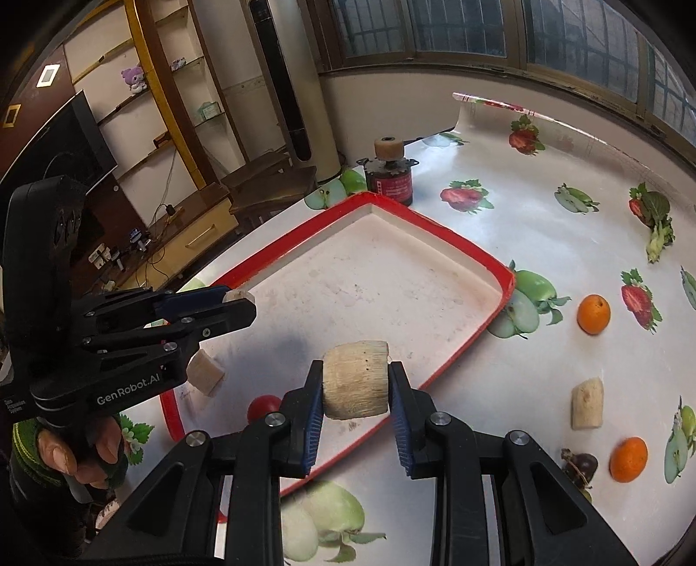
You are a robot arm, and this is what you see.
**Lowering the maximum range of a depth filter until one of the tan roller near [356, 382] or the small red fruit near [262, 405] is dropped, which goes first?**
the small red fruit

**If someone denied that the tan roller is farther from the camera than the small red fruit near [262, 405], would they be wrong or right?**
right

